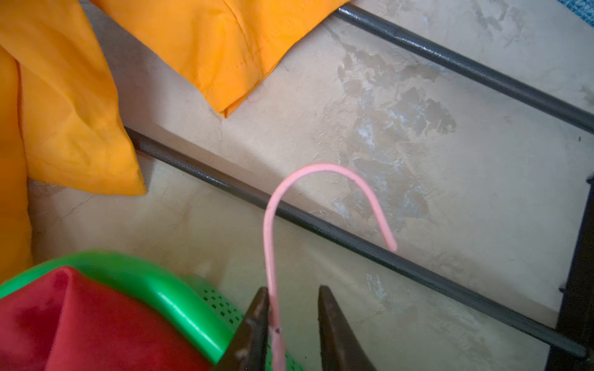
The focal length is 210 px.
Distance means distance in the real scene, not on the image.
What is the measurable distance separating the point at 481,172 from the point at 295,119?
0.19 m

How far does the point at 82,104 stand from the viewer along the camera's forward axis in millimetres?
136

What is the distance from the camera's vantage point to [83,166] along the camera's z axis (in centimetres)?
16.5

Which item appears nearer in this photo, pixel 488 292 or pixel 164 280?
pixel 164 280

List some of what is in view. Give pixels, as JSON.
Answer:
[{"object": "pink hanger", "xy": [268, 229]}]

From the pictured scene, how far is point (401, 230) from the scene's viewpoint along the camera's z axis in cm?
19.5

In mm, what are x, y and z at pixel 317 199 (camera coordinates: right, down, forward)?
(22, 14, 195)

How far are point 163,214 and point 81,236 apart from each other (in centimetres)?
7.2

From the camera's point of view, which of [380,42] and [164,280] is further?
[380,42]

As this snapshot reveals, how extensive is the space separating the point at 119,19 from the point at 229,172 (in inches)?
5.11

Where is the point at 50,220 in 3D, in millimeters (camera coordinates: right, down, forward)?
(-215, 31, 184)

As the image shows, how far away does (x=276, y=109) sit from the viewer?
0.20 m

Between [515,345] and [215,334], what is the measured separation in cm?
26.4

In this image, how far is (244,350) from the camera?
0.06m

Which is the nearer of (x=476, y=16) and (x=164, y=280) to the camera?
(x=164, y=280)

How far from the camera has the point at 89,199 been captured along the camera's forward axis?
0.19 m

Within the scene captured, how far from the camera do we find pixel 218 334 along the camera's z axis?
99 millimetres

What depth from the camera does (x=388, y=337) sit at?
0.607 ft
